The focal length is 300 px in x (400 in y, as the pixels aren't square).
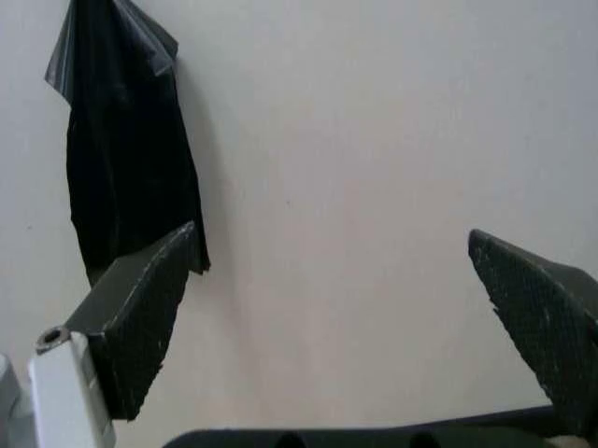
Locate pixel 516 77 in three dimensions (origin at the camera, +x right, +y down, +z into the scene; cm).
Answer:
(32.4, -16.1, 43.9)

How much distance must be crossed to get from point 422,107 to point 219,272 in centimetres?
40.6

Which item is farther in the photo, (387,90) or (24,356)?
(24,356)

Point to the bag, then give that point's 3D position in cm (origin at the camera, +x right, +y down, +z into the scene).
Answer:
(126, 159), at (-25.9, -7.4, 46.1)

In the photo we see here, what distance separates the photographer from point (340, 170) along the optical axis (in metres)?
0.496

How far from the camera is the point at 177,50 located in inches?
18.51

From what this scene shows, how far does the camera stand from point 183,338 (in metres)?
0.597

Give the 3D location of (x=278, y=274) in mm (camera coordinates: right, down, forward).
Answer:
(-30, 70, 552)

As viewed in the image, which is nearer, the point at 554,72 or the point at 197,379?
the point at 554,72

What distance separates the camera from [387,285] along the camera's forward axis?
535 millimetres

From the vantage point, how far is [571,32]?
1.379 feet

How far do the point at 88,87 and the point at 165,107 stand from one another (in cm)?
10.9

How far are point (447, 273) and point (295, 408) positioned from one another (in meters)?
0.352

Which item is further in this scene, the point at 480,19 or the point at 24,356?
the point at 24,356

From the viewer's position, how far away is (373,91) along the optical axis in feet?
1.515

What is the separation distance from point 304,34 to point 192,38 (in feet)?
0.562

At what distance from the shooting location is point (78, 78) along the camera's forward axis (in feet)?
1.365

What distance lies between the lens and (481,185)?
480 millimetres
